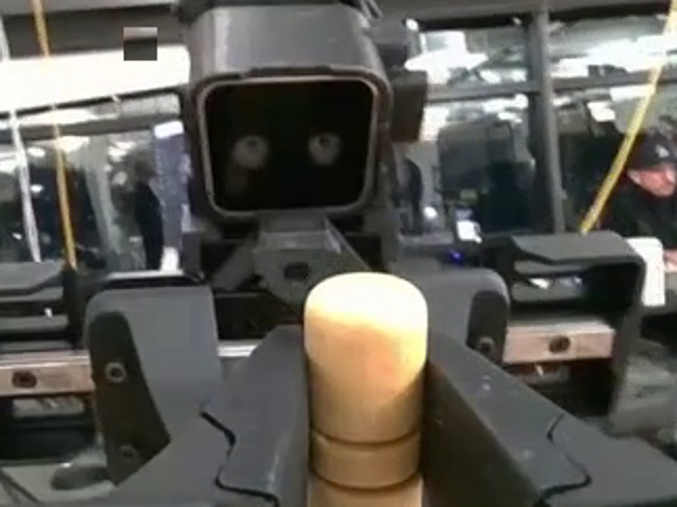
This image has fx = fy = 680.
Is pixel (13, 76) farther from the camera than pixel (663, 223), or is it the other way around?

Pixel (13, 76) is the more distant one.

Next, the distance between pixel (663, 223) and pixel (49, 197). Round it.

About 2.9 metres apart.

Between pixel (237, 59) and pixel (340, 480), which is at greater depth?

That's pixel (237, 59).

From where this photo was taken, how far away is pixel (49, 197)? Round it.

Close to 3.5 metres.

